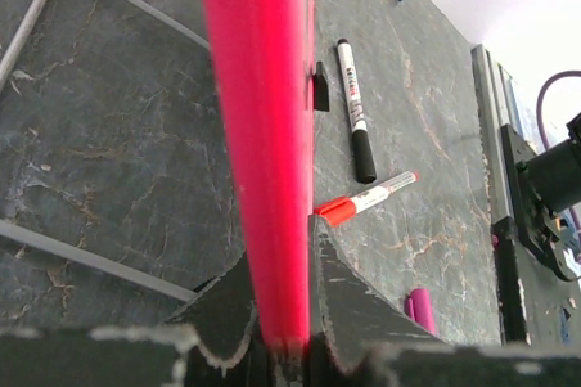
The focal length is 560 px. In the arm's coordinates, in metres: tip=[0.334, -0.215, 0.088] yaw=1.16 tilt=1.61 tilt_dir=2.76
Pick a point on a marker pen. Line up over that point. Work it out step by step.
Marker pen: pixel (345, 207)
Going straight down, the gripper lands at: (140, 337)
Error right in the image: about 0.106 m
Error up in the image: about 0.109 m
Image right, in the arm's axes = (cos(yaw), sin(yaw)) = (cos(1.16), sin(1.16)) = (0.399, 0.917)
Image up, in the arm's axes = (-sin(yaw), cos(yaw)) = (-0.917, 0.399)
Move = error right * image right + error up * image up = 0.106 * (0.399, 0.917) + 0.109 * (-0.917, 0.399) = (-0.058, 0.141) m
New position = tip + move = (0.334, -0.215) + (-0.058, 0.141) = (0.276, -0.074) m
Length of the move = sqrt((-0.058)^2 + 0.141^2) = 0.152 m
Lined up already (within 0.02 m)? 0.152 >= 0.02, so no
